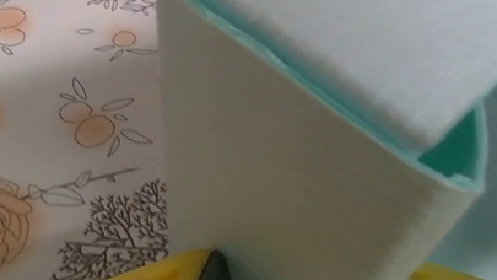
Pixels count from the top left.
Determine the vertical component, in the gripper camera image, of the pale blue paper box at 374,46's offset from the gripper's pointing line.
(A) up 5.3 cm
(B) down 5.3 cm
A

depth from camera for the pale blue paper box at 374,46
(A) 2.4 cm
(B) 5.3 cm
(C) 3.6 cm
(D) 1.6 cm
B

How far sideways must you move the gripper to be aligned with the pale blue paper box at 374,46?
right 0.9 cm

